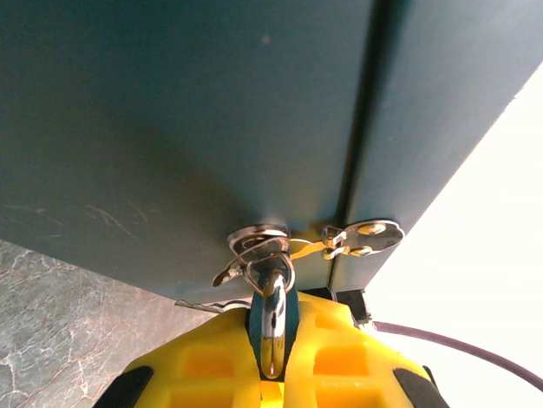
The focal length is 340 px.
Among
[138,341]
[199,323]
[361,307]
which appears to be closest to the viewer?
[138,341]

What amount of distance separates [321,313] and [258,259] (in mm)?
23

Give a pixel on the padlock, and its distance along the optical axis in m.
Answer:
(272, 330), 0.066 m

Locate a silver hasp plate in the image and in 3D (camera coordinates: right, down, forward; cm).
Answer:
(358, 238), at (2.0, 0.8, 7.8)

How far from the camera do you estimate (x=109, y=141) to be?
0.052 meters

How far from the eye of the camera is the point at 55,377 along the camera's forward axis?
12.5cm

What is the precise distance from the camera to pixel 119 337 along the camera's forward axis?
16.3cm

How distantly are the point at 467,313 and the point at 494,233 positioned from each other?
154 mm

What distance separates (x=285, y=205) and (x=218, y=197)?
13 mm

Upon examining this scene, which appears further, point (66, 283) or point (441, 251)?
point (441, 251)

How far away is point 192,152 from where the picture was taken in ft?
0.176

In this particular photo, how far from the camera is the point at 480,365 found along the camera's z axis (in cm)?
57.3

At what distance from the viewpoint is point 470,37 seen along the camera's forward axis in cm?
3.7

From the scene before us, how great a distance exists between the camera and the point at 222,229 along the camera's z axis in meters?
0.076

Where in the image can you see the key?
(202,306)

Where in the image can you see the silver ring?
[259, 248]

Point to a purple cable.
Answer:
(462, 346)

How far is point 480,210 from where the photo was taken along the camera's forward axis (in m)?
0.636

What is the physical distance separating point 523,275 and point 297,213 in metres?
0.696

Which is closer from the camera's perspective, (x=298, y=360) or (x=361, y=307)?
(x=298, y=360)

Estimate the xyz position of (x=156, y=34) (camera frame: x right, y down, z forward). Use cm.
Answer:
(-1.2, -1.8, 3.7)

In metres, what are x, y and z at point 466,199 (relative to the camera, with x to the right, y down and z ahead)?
(0.368, -0.009, 0.645)

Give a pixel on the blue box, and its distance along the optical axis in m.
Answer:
[167, 124], 0.048 m
